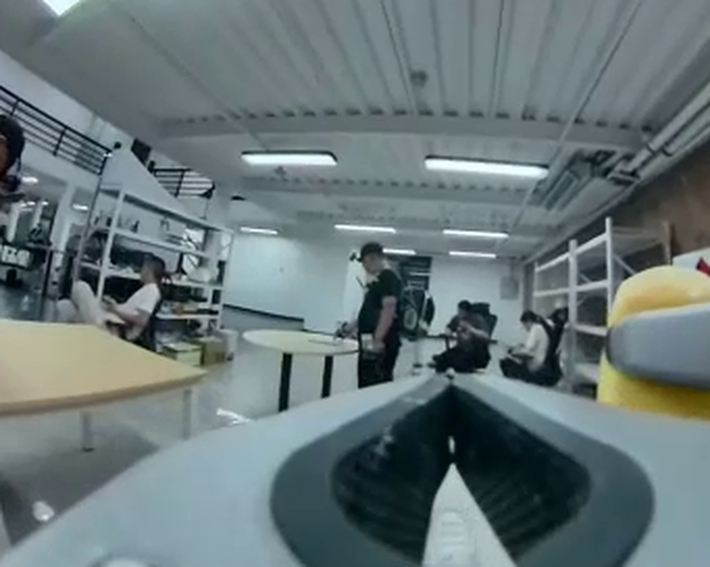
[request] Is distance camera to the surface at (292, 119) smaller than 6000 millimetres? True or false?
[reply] True
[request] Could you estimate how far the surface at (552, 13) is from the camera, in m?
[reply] Around 1.036 metres
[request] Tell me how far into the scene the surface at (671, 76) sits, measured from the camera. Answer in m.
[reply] Around 1.061 metres
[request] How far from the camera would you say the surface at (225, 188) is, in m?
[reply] Around 4.289 metres
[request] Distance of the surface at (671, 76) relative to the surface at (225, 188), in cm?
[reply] Around 500.0 centimetres
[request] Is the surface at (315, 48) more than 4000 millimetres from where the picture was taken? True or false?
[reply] False
